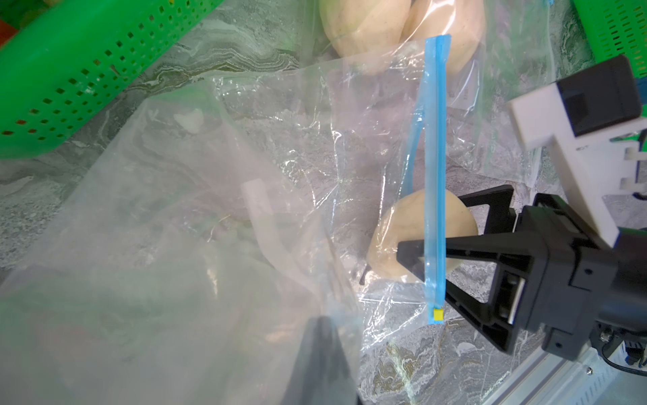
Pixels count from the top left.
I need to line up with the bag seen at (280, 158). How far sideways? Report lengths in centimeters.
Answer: left: 3.6
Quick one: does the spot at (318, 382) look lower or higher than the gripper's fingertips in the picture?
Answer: lower
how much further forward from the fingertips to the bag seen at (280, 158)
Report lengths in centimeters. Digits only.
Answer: 13.3
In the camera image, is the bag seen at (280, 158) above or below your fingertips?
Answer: above
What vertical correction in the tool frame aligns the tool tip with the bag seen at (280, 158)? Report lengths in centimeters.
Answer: up: 2.7
